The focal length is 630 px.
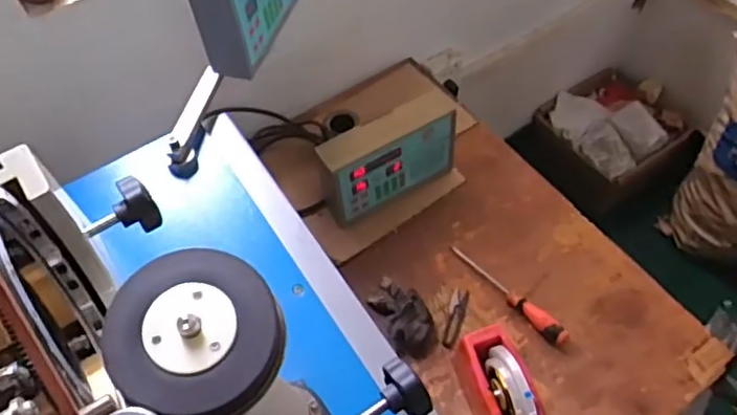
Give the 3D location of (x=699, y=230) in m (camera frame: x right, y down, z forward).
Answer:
(0.842, 0.057, 1.598)

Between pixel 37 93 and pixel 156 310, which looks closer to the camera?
pixel 156 310

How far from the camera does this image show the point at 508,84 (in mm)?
1586

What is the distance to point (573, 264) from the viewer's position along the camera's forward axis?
3.280 ft

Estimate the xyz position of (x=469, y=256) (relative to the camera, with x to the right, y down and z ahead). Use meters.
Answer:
(0.162, 0.078, 1.012)

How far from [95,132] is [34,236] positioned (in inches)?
15.06

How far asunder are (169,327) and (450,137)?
643mm

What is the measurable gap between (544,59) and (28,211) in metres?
1.33

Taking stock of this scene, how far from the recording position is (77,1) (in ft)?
2.70

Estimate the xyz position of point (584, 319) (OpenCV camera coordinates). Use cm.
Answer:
(32.4, 16.7, 94.2)

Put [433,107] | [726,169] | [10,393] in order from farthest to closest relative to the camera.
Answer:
[726,169] > [433,107] > [10,393]

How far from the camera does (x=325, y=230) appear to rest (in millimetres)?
1047

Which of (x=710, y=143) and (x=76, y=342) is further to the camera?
(x=710, y=143)

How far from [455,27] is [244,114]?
0.54 meters

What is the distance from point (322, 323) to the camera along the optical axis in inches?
28.88

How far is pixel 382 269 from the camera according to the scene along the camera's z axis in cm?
101.2

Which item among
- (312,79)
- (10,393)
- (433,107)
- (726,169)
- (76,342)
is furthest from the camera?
(726,169)

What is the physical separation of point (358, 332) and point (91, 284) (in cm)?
29.0

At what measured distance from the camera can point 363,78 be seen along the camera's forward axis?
1239 mm

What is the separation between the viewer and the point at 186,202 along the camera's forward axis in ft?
2.63

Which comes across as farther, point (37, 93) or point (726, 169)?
point (726, 169)

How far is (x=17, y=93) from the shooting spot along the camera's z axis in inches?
33.07

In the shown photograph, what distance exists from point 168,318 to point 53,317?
0.17 m
